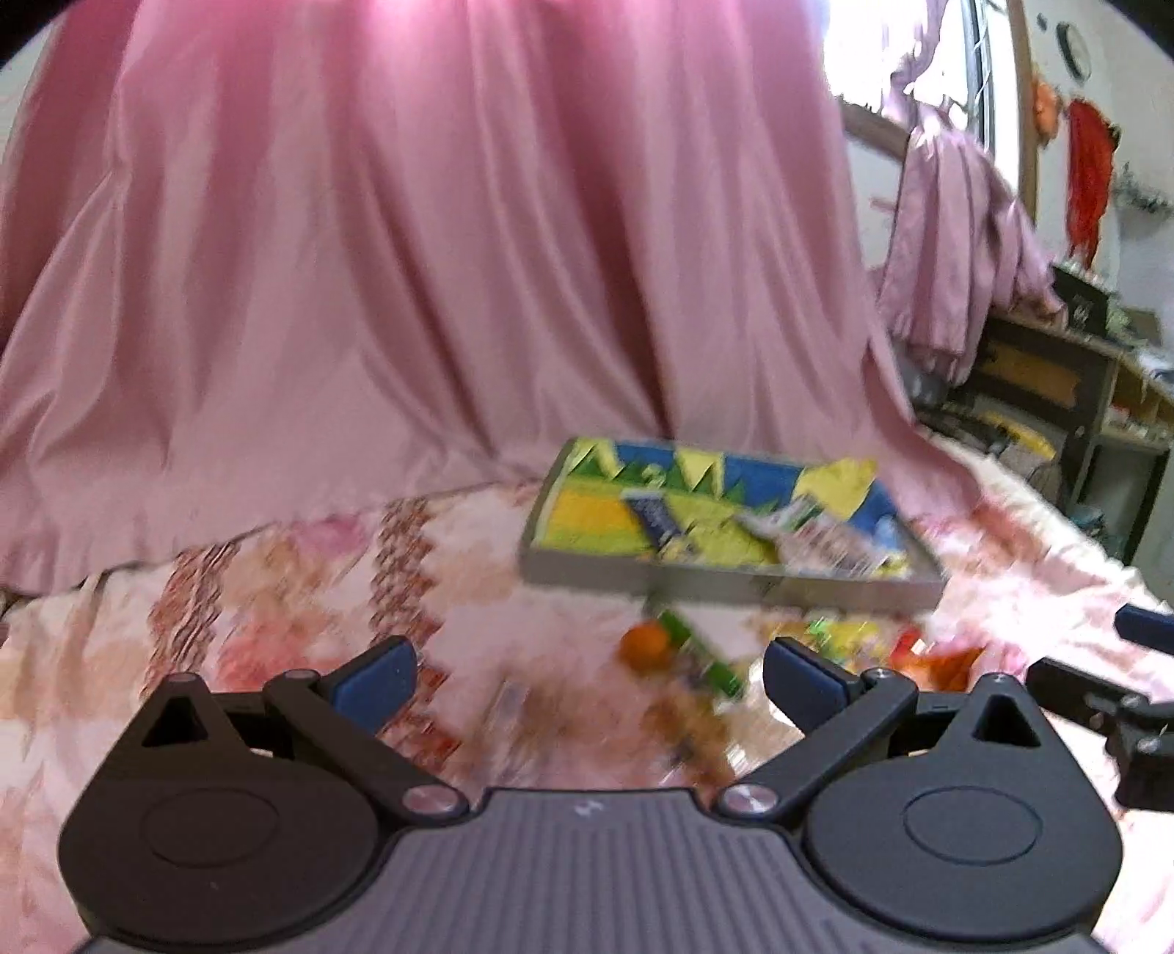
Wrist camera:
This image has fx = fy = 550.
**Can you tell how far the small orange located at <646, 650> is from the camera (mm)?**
Roughly 330 mm

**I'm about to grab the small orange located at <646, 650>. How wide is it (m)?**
Roughly 0.034 m

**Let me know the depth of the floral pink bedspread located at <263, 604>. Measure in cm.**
Roughly 32.9 cm

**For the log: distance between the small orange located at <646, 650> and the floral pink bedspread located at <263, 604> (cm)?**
Roughly 26.5 cm

